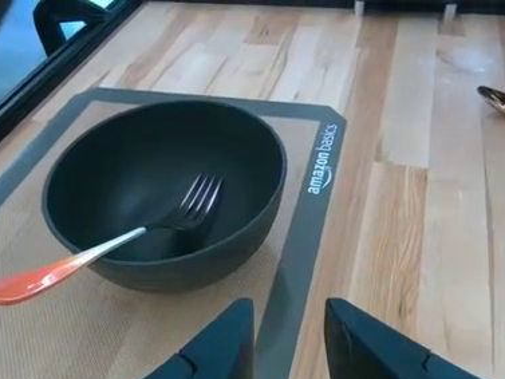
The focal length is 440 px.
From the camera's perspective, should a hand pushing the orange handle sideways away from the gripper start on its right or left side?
right
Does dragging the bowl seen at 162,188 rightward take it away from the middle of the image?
no
